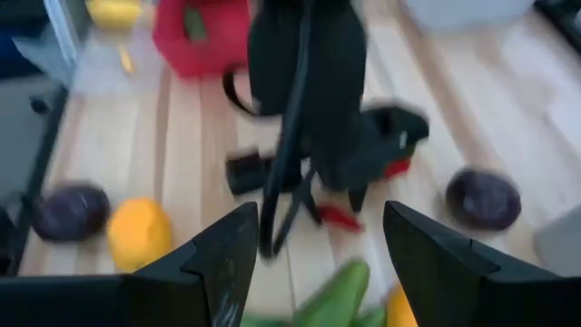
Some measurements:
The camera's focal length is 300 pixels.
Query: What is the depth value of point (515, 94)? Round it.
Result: From where the picture was taken, point (515, 94) is about 39 centimetres away.
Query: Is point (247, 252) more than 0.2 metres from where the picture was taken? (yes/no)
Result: no
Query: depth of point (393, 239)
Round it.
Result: In this image, the depth of point (393, 239) is roughly 10 centimetres.
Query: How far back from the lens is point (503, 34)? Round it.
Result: In camera coordinates, point (503, 34) has a depth of 45 centimetres.
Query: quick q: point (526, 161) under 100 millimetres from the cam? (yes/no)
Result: no
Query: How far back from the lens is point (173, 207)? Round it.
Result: Along the camera's viewing axis, point (173, 207) is 33 centimetres out.
